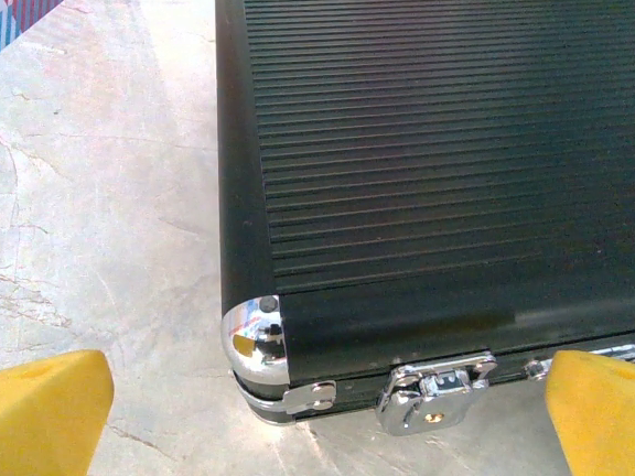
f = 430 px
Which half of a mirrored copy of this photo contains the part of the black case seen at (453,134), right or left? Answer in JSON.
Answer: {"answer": "left"}
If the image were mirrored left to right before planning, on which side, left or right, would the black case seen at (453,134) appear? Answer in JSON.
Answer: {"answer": "left"}
